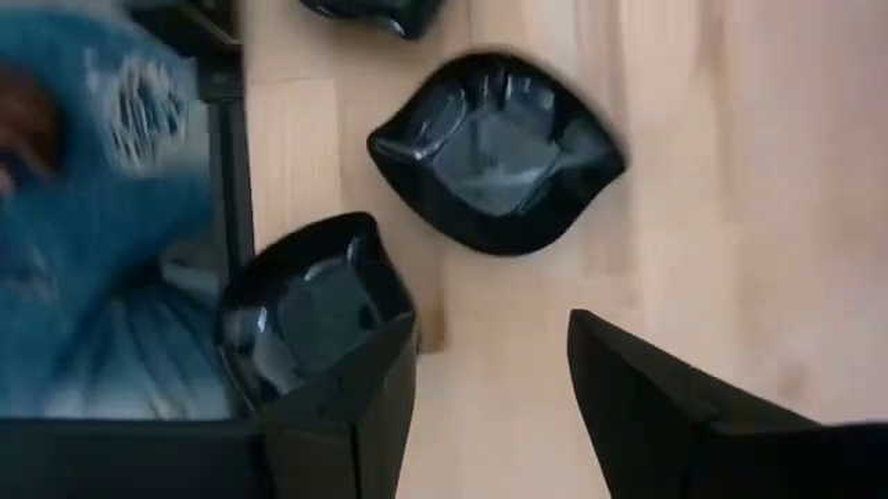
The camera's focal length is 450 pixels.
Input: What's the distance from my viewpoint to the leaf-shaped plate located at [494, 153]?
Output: 18.8 cm.
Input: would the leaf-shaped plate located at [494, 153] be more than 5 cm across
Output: Yes.
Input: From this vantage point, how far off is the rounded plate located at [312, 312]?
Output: 19.6 cm.
